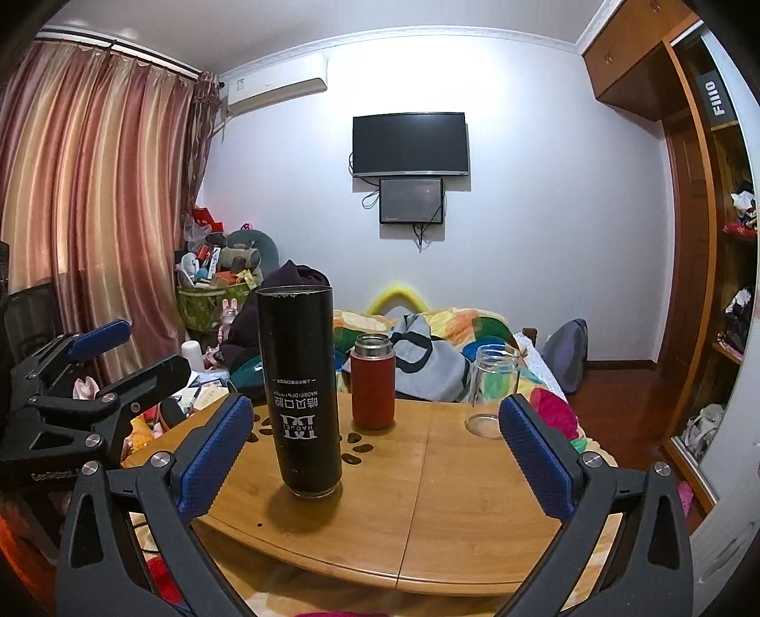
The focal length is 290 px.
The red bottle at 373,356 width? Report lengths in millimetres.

Around 57 millimetres, I'd say.

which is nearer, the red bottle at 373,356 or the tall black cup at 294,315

Looks like the tall black cup.

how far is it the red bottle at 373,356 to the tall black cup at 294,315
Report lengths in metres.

The distance is about 0.18 metres.

